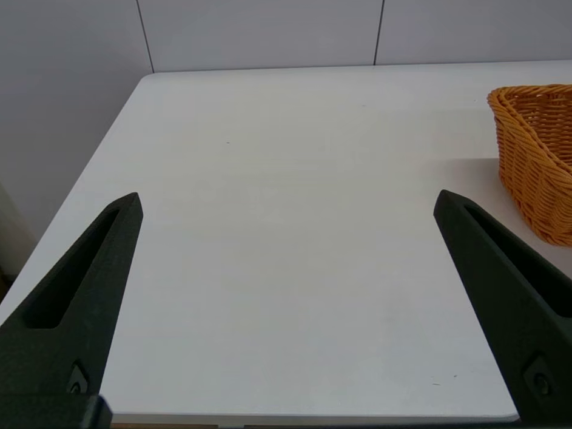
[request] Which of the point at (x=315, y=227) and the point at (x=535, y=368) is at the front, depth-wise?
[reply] The point at (x=535, y=368).
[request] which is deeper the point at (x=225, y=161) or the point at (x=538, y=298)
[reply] The point at (x=225, y=161).
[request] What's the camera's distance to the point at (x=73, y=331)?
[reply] 6.9 cm.
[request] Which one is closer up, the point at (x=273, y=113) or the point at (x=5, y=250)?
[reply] The point at (x=273, y=113).
